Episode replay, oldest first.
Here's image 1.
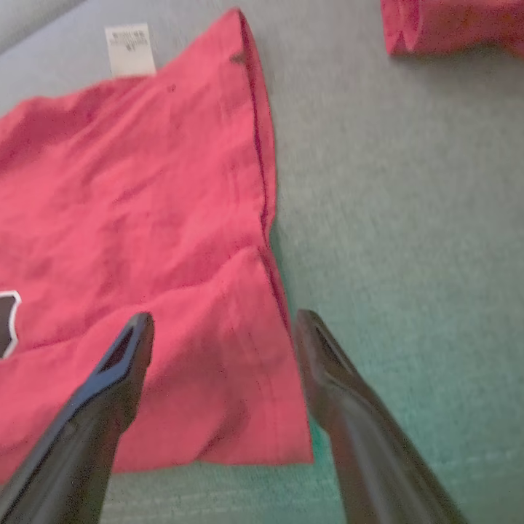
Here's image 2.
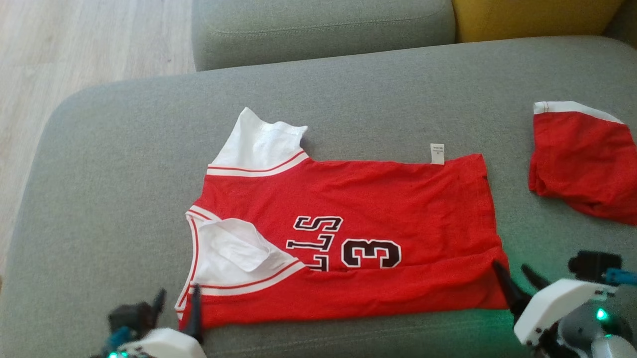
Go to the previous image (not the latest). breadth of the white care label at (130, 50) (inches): 1
